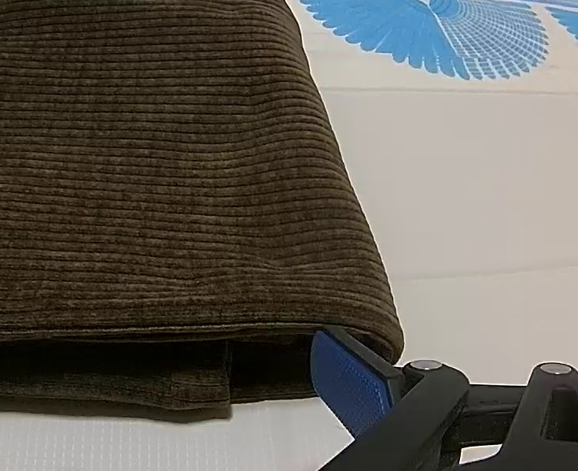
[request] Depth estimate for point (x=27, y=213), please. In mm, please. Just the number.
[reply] 238
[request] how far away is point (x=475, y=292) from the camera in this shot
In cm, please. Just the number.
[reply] 31.6
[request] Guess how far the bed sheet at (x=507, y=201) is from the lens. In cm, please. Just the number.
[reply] 36.9
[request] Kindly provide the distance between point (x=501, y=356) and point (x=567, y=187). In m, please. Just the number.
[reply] 0.161
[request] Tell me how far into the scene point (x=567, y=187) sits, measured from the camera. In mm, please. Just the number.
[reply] 389
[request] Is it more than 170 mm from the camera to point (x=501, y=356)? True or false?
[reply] True.
